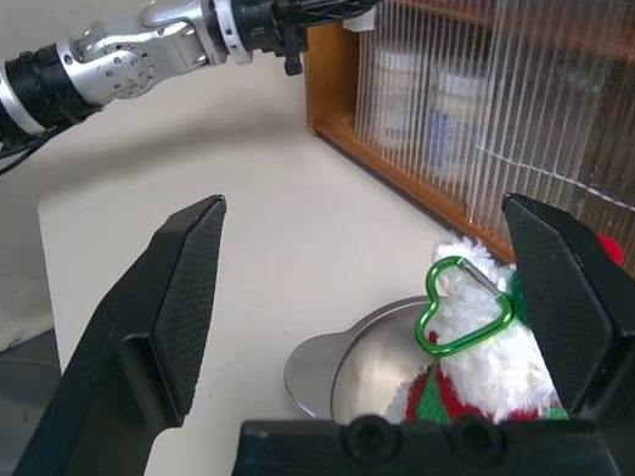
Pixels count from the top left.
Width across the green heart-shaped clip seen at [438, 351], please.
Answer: Around 0.037 metres across.
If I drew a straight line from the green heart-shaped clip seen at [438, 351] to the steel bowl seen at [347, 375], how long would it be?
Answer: I get 0.074 metres.
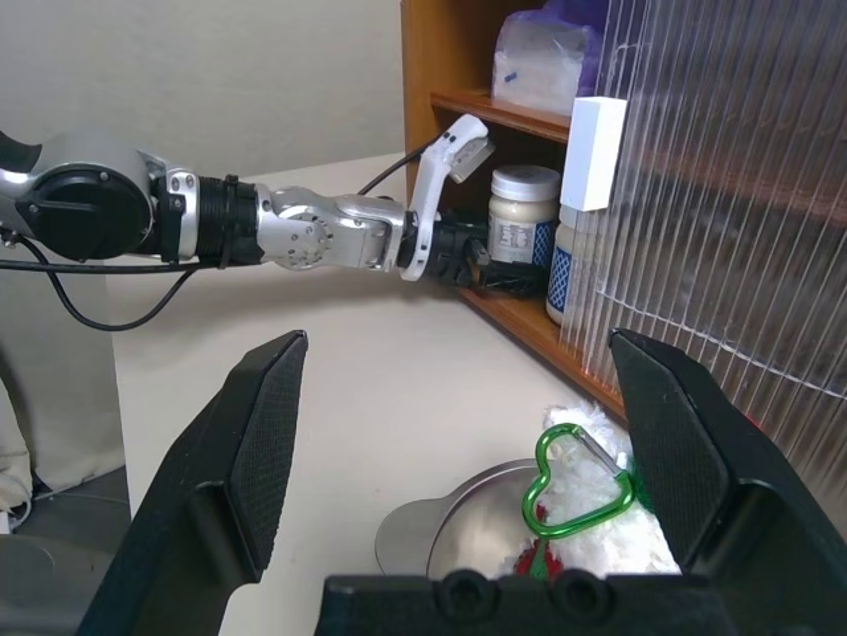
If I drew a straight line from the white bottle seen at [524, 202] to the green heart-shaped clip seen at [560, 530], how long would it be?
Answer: I get 0.240 metres.
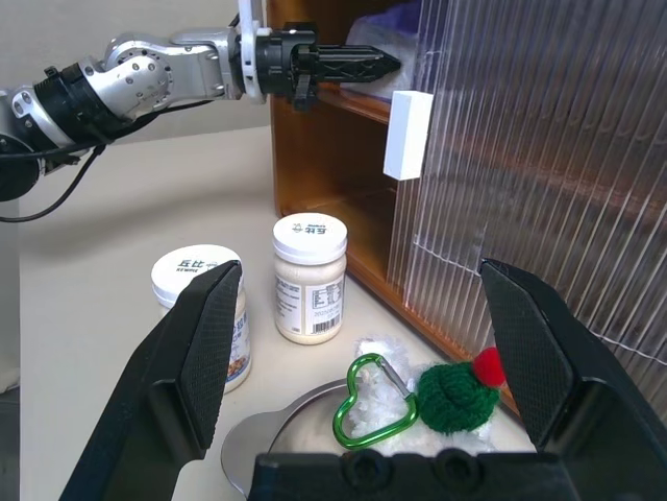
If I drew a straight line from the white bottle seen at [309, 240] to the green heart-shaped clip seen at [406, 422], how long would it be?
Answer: I get 0.146 metres.
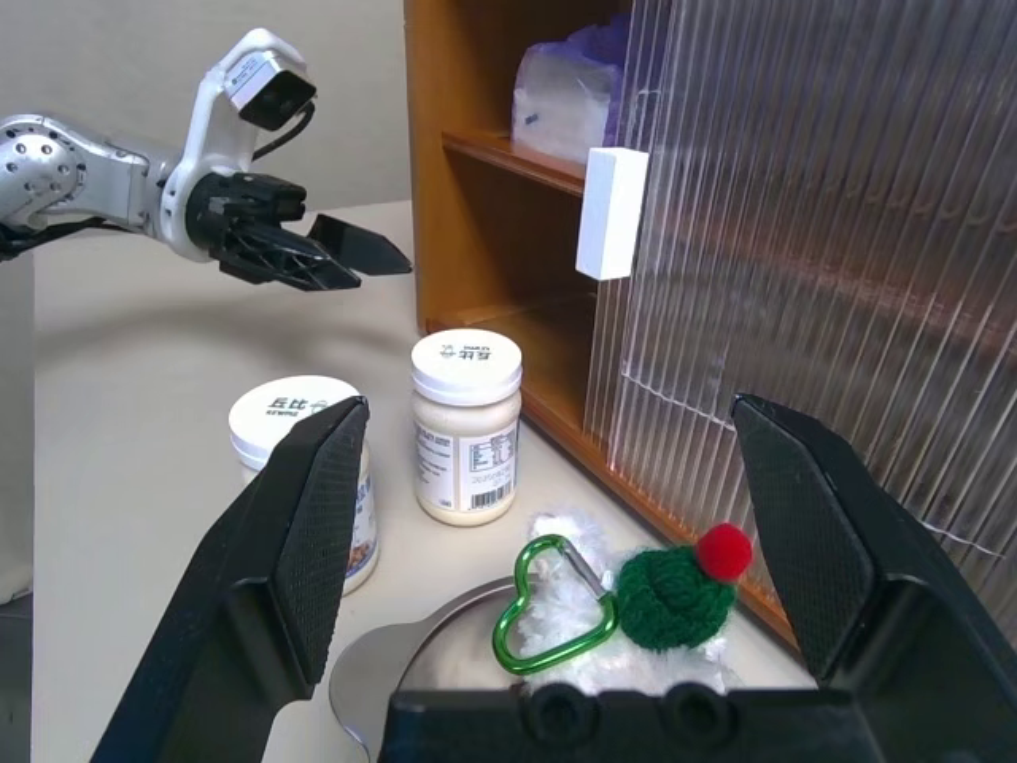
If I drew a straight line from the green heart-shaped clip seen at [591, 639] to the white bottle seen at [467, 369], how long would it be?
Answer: I get 0.146 metres.
